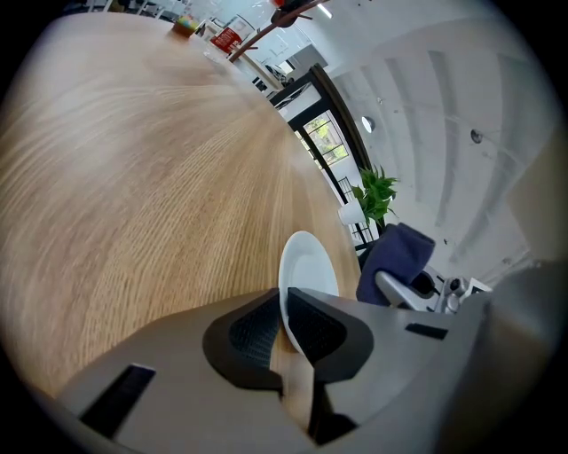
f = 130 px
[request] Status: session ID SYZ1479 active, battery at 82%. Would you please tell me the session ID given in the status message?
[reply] The session ID is SYZ1479.
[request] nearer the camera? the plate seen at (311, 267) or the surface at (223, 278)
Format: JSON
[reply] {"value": "surface at (223, 278)"}
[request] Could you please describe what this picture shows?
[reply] A tilted fisheye view shows a gripper with dark fingertips around the edge of a white plate on a wood-grain table, with a potted plant, a dark blue cloth and a bright room beyond.
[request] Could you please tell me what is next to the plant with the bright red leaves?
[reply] The plant's leaves are green, not red.
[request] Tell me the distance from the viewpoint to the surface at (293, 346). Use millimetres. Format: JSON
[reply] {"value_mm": 105}
